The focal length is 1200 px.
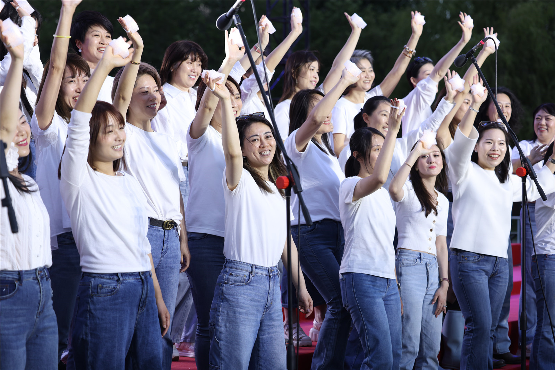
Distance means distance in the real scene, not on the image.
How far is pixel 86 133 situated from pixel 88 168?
0.82 ft

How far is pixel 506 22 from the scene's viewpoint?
26.7 metres

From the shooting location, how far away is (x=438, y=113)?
747 centimetres

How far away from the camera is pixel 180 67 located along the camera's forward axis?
716cm

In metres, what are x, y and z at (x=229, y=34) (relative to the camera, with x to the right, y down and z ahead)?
(-0.22, -0.69, 5.52)

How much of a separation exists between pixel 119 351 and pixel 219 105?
1928 mm

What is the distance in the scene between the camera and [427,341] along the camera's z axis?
6.70 m

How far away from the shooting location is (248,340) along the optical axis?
502cm

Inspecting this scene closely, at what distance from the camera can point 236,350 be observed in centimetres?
498

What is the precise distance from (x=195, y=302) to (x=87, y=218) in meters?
1.34

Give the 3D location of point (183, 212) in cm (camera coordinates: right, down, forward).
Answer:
(-46, 14, 595)

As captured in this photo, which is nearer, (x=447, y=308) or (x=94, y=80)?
(x=94, y=80)

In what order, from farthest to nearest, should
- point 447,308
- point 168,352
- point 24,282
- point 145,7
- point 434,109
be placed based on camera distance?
point 145,7, point 434,109, point 447,308, point 168,352, point 24,282

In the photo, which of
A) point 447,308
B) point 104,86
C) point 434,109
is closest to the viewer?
point 104,86

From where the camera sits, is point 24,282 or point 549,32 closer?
point 24,282

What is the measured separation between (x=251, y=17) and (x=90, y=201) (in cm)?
3019

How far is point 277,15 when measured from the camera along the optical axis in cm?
3703

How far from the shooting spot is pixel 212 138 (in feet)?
19.3

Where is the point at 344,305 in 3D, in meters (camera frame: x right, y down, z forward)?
(0.34, 0.60, 6.01)

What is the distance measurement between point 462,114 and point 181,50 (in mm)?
2469

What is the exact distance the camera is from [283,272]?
755 cm

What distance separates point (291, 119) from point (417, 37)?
86.3 inches

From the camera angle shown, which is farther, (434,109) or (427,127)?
(434,109)
